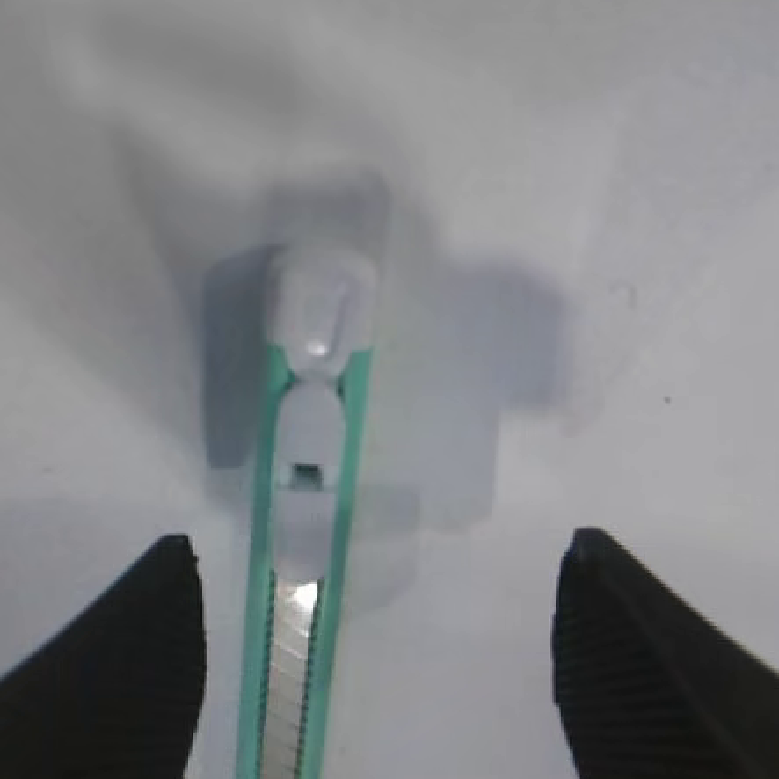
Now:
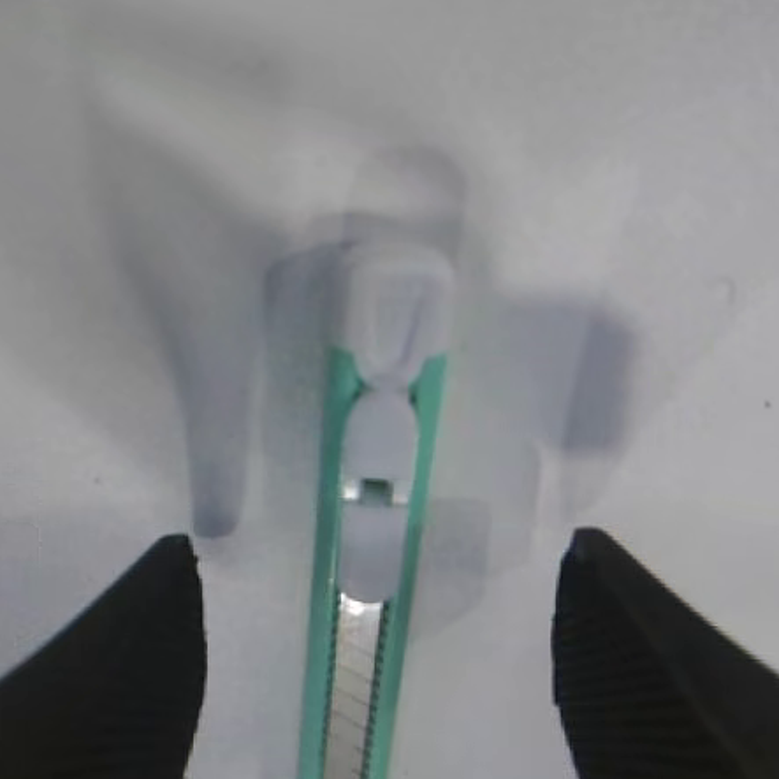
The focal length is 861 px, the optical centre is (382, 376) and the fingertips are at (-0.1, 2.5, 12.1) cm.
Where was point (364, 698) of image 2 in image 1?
[300, 677]
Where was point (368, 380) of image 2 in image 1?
[298, 373]
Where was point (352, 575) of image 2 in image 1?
[286, 557]
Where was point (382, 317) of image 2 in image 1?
[310, 314]
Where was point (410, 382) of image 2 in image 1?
[337, 374]
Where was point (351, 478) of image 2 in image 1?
[283, 464]
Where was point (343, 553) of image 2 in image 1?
[278, 535]
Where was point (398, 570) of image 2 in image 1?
[329, 551]
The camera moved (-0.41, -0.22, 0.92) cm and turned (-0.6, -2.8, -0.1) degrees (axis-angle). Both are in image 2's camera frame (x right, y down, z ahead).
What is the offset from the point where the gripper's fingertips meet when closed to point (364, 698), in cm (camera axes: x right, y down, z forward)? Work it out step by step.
Match in image 1: (300, 677)
Lens distortion: small
Without the rotation = (300, 677) rotated by (0.6, 2.8, 0.1) degrees = (342, 666)
Shift in y = 666 − 698 = -32 px
Pixels from centre = 666 − 376 = 290 px
Depth = (focal length × move down − pixels from centre × move ahead) / shift = (861 × (-0.22) − 290 × 0.92) / (-32) = (-189.42 − 266.8) / (-32) = -456.22 / (-32) = 14.3 cm
Right of the camera = (x − centre x) × depth / focal length = (364 − 382) × 14.3 / 861 = -0.3 cm
Down from the camera = (y − centre y) × depth / focal length = (698 − 376) × 14.3 / 861 = 5.3 cm
From the fingertips = (right, down, depth) − fingertips = (-0.3, 5.3, 14.3) − (-0.1, 2.5, 12.1) = (-0.2, 2.8, 2.2) cm
Would closing now pinch that exact spot? no
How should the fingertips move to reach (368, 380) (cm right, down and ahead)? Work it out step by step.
Match in image 1: (298, 373)
Lens distortion: small
Without the rotation = (298, 373) rotated by (0.6, 2.8, 0.1) degrees = (340, 364)
Shift in x = 340 − 368 = -28 px
Pixels from centre = 340 − 382 = -42 px
Depth = (focal length × move right − pixels from centre × move ahead) / shift = (861 × (-0.41) − (-42) × 0.92) / (-28) = (-353.01 − (-38.64)) / (-28) = -314.37 / (-28) = 11.2 cm
Right of the camera = (x − centre x) × depth / focal length = (368 − 382) × 11.2 / 861 = -0.2 cm
Down from the camera = (y − centre y) × depth / focal length = (380 − 376) × 11.2 / 861 = 0.1 cm
From the fingertips = (right, down, depth) − fingertips = (-0.2, 0.1, 11.2) − (-0.1, 2.5, 12.1) = (-0.1, -2.4, -0.9) cm
Would closing now pinch that exact spot? no
